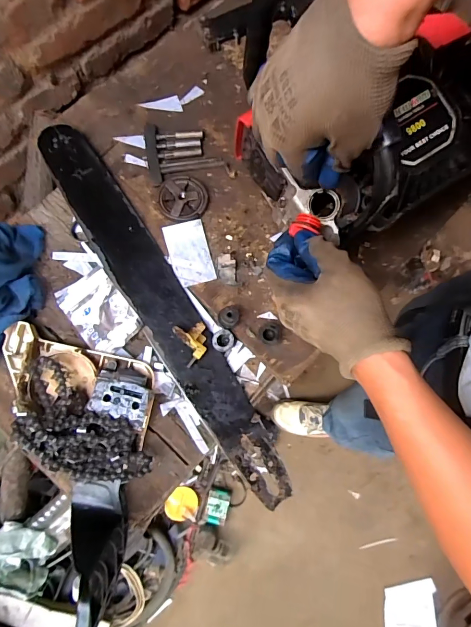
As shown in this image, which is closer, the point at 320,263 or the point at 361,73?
the point at 361,73

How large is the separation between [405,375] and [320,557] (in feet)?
3.575

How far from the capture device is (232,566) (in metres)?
1.090

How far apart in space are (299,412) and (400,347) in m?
0.940

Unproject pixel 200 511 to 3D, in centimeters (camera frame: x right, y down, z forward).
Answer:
(-10.5, 59.6, 112.9)

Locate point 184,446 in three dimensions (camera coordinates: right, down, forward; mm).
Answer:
(-57, 150, 424)

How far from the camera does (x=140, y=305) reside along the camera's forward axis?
450 mm

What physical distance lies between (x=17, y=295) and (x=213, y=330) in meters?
0.229

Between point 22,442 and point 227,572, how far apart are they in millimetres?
967

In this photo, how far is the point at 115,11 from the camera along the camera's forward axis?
2.126 ft

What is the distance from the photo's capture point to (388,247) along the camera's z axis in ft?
1.580

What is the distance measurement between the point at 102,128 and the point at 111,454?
0.423 m

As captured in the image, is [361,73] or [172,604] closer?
[361,73]

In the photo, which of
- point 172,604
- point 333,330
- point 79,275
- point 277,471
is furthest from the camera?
point 172,604

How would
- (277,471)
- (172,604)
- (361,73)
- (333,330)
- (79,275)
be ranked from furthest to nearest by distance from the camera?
(172,604) > (79,275) > (277,471) > (333,330) > (361,73)

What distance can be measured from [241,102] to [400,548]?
1281 mm

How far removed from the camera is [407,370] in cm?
28.3

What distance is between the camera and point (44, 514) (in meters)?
0.954

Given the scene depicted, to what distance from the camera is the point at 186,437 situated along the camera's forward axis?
428mm

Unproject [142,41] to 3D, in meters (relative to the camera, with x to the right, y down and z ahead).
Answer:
(-0.181, -0.530, 0.730)

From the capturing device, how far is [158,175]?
1.643 feet

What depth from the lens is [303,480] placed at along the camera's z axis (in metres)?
1.171

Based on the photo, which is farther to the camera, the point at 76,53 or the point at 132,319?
the point at 76,53
